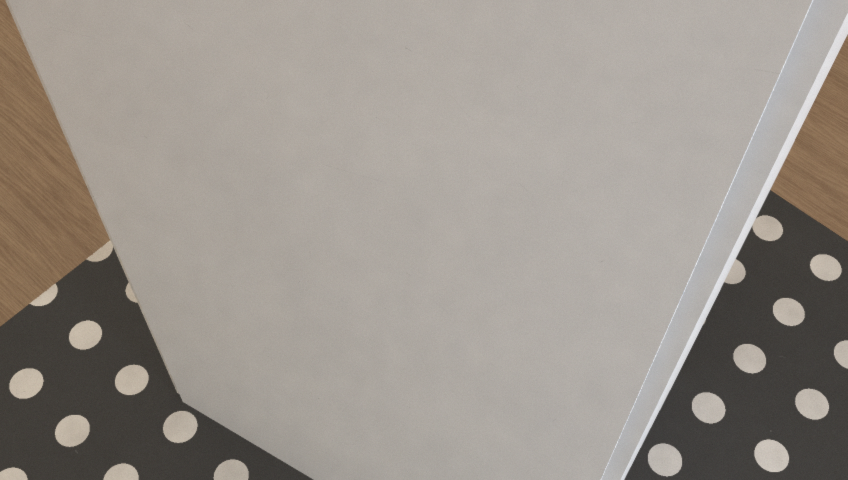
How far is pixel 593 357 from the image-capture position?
1.341 feet

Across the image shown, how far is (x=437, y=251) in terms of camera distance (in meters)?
0.411

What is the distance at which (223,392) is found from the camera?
0.713m

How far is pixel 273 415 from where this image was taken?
692 millimetres

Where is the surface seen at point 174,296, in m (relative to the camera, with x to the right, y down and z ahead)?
(-0.142, 0.032, 0.617)

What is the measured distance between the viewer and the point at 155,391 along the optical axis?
0.793 m

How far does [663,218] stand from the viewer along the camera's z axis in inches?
12.64

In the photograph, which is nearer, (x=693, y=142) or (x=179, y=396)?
(x=693, y=142)

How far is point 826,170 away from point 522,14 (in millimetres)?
1792

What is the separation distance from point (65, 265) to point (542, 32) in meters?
1.653

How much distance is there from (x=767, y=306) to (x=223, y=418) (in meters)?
0.421

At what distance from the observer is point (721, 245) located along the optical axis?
12.68 inches

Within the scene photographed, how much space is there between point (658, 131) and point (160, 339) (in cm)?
47.7

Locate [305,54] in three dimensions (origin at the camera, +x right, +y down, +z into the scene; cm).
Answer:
(-3.9, -6.1, 35.7)

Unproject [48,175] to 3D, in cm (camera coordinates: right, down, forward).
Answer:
(-66.3, -11.4, 190.9)

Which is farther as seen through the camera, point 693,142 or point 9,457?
point 9,457

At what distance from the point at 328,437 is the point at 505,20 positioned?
0.422 metres

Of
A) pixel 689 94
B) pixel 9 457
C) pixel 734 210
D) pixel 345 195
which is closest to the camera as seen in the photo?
pixel 689 94

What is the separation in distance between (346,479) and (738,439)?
286mm

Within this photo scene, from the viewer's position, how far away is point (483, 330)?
44.1 cm

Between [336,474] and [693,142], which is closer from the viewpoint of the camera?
[693,142]

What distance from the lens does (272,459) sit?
0.766 metres

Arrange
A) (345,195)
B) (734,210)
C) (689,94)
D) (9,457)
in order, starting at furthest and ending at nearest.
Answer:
(9,457), (345,195), (734,210), (689,94)
